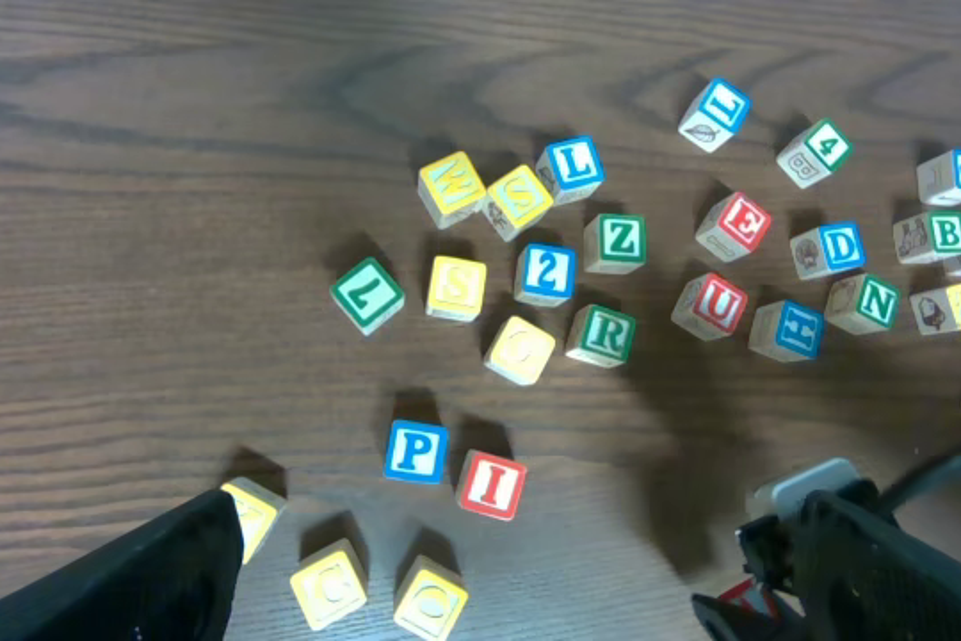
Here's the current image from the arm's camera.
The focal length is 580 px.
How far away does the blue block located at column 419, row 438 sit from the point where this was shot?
Approximately 12.2 inches
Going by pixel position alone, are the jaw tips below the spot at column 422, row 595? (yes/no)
No
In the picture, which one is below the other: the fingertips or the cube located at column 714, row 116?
The fingertips
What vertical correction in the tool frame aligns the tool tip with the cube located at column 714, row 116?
1.0 inches up
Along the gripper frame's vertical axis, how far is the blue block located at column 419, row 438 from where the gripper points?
4.8 inches down
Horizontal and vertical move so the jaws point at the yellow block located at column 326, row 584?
3.7 inches to the left, then 6.9 inches down
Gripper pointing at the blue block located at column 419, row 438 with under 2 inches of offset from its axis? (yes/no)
No
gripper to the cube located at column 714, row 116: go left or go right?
Right
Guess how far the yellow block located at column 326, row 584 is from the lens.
Approximately 11.5 inches
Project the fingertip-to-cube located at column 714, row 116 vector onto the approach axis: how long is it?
Approximately 13.0 inches
